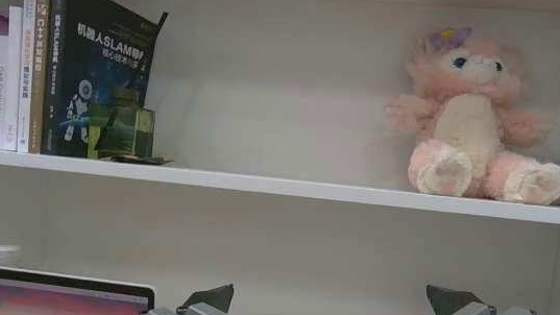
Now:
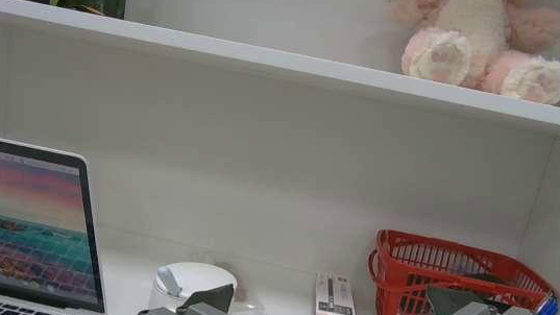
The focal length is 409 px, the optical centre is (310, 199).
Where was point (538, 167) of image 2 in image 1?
[551, 246]
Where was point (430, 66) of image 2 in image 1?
[435, 179]
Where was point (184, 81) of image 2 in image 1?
[207, 197]
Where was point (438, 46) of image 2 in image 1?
[440, 163]
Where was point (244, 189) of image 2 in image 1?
[270, 292]
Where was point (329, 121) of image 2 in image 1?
[344, 221]
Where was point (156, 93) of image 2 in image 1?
[182, 209]
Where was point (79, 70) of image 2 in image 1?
[111, 195]
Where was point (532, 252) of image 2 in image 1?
out of view
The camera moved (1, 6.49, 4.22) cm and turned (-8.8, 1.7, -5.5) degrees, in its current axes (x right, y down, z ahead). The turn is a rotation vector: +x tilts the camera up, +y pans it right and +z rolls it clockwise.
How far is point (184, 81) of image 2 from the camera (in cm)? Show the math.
Same point in image 1: (207, 197)
Lens distortion: small
Without the rotation = (207, 197) rotated by (8.8, -1.7, 5.5) degrees = (196, 123)
Disparity in y = 123 - 81 = 42 px
Pixels from centre = 123 - 199 = -76 px
Depth = (focal length × move down - pixels from centre × move ahead) / disparity = (409 × 6.49 - (-76) × 4.22) / 42 = (2654.41 - (-320.72)) / 42 = 2975.13 / 42 = 70.8 cm
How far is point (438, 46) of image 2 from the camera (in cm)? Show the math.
Same point in image 1: (440, 163)
Lens distortion: small
Without the rotation = (440, 163) rotated by (8.8, -1.7, 5.5) degrees = (436, 111)
Disparity in y = 111 - 46 = 65 px
Pixels from centre = 111 - 199 = -88 px
Depth = (focal length × move down - pixels from centre × move ahead) / disparity = (409 × 6.49 - (-88) × 4.22) / 65 = (2654.41 - (-371.36)) / 65 = 3025.77 / 65 = 46.6 cm
